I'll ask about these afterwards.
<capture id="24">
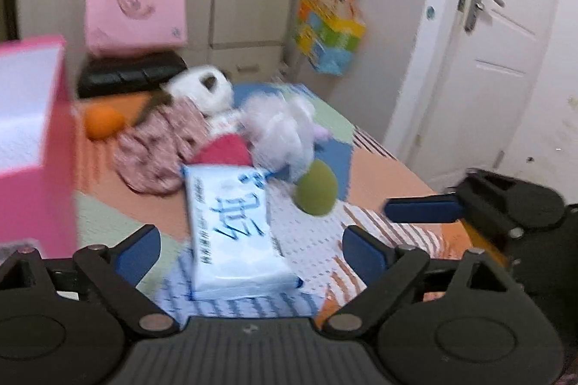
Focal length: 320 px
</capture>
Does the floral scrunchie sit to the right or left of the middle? Left.
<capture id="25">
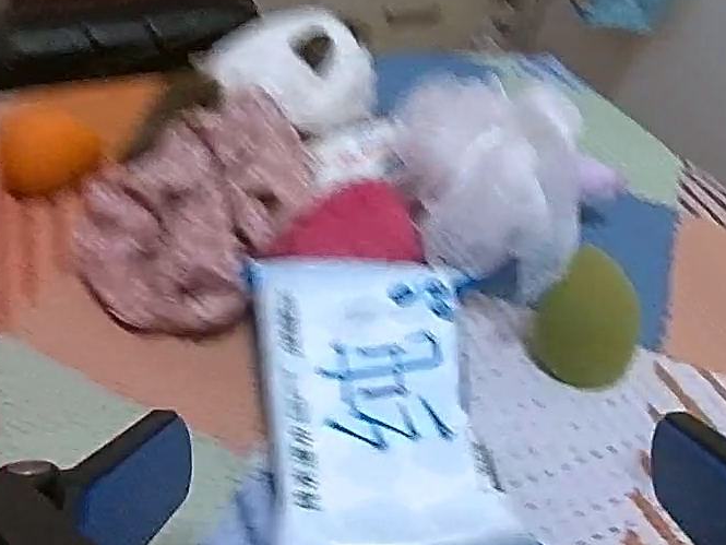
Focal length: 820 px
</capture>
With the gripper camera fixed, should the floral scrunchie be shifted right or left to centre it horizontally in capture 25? Right.
